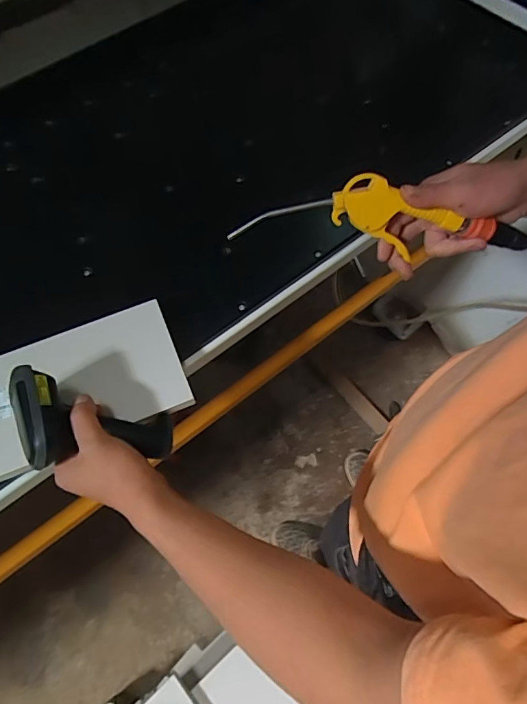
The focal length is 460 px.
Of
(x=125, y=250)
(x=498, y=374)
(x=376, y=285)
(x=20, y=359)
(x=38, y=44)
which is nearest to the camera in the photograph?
(x=498, y=374)

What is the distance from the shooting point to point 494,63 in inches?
29.05

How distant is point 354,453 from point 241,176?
99.7 cm

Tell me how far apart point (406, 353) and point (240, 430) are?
0.622 m

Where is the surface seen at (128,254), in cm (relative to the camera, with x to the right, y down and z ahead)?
(-19.0, -13.7, 63.5)

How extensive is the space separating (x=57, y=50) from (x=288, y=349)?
929 millimetres

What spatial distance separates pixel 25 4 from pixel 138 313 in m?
0.721

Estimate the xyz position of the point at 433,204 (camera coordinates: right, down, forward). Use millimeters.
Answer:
(154, -134, 420)

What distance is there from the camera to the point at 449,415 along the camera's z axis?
1.260 feet

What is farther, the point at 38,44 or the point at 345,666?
the point at 38,44

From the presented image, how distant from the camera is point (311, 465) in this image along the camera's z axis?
143.7 cm

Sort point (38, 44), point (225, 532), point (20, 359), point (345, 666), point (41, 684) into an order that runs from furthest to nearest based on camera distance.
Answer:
point (41, 684) → point (38, 44) → point (20, 359) → point (225, 532) → point (345, 666)

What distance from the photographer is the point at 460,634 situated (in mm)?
236

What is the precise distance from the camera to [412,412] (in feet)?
1.589

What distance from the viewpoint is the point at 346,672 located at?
0.966ft

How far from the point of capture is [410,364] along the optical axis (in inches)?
61.39

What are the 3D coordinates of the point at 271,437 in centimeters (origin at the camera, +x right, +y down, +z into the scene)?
(2.4, 27.1, 147.0)

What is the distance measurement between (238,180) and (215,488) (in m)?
0.992

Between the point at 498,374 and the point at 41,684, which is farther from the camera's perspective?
the point at 41,684

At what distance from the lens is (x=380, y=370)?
158.0cm

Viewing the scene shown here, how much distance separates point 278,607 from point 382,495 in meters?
0.157

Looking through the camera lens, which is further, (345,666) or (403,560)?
(403,560)

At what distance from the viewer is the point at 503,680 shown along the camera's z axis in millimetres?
200
